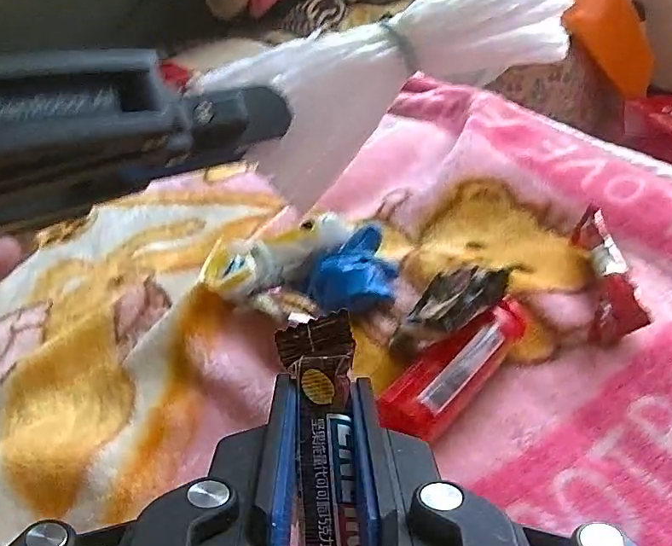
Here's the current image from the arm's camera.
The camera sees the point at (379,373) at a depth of 28.0 cm.
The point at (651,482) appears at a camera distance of 18.7 cm.
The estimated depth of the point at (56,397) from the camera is 32.5 cm.
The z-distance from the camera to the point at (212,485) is 8.2 cm.
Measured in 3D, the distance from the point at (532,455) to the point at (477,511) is 16.2 cm.
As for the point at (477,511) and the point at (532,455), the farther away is the point at (532,455).
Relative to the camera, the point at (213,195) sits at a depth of 52.6 cm.
